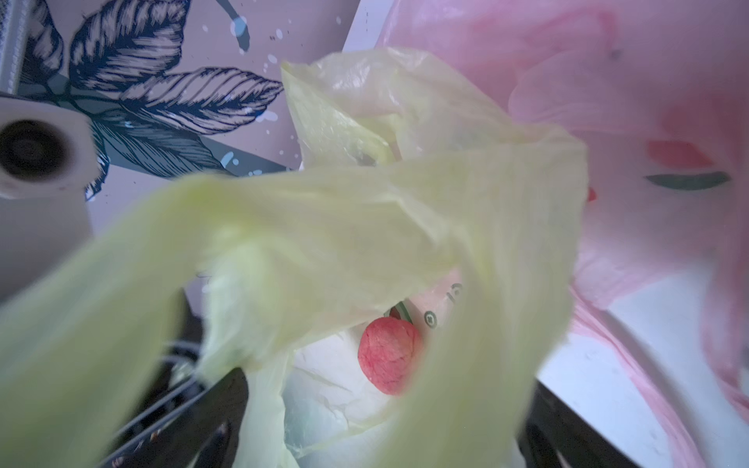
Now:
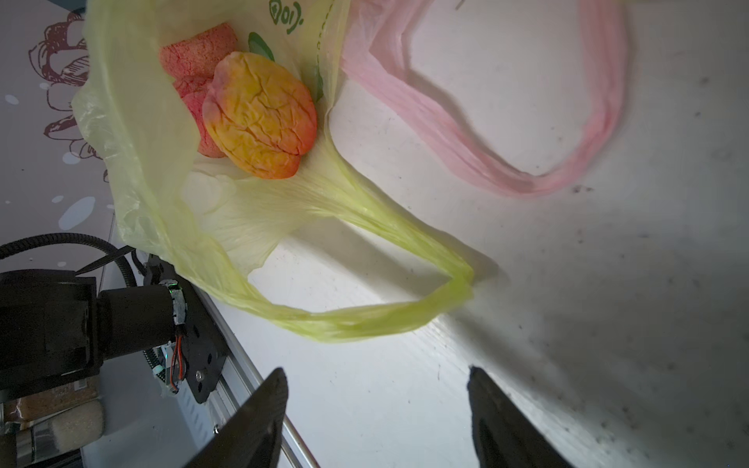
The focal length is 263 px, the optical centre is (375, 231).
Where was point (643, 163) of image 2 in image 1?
out of view
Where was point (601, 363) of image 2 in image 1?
out of view
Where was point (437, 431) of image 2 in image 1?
out of view
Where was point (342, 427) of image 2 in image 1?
out of view
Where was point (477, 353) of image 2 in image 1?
out of view
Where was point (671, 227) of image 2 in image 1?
out of view
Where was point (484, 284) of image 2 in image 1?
out of view
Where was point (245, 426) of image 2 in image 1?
on the gripper
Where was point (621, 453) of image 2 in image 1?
out of view
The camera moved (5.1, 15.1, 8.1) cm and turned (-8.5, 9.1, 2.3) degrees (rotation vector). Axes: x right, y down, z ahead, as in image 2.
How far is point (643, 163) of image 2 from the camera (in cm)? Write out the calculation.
Same point in image 1: out of view, so can't triangulate
Depth ≈ 10.0 cm
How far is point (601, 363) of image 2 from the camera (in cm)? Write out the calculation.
Same point in image 1: out of view, so can't triangulate
Depth ≈ 10.7 cm
